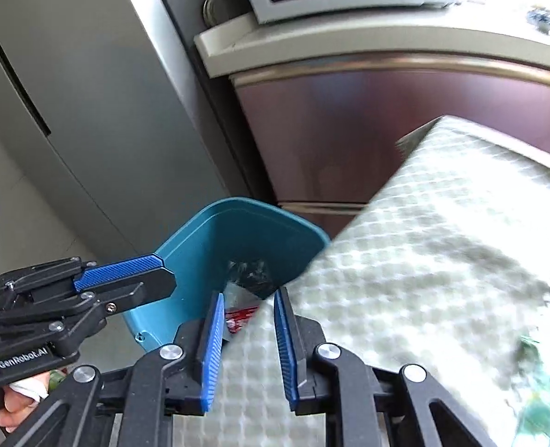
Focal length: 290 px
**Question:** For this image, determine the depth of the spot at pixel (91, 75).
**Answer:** about 41.1 cm

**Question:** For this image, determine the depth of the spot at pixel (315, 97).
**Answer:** about 45.5 cm

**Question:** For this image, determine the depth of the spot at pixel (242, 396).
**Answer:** about 13.9 cm

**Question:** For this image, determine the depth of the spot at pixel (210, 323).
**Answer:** about 9.3 cm

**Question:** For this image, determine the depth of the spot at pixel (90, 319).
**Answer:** about 10.4 cm

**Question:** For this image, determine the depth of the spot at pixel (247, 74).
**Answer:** about 45.7 cm

